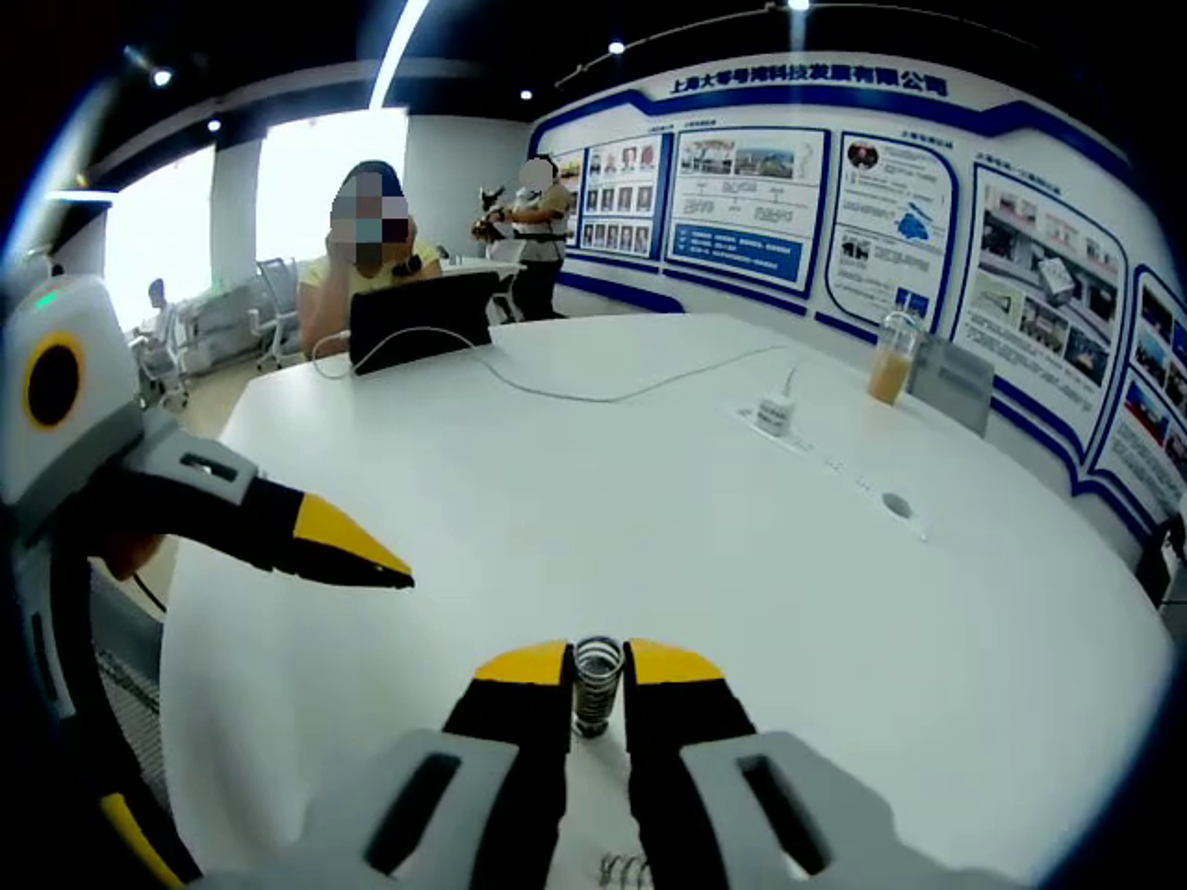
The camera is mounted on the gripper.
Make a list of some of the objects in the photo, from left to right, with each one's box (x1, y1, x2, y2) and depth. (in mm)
black laptop: [349, 273, 499, 375], 468 mm
office chair: [486, 239, 527, 323], 2150 mm
metal spring: [573, 636, 625, 738], 107 mm
white power strip: [727, 404, 927, 543], 306 mm
white power adapter: [755, 393, 794, 438], 390 mm

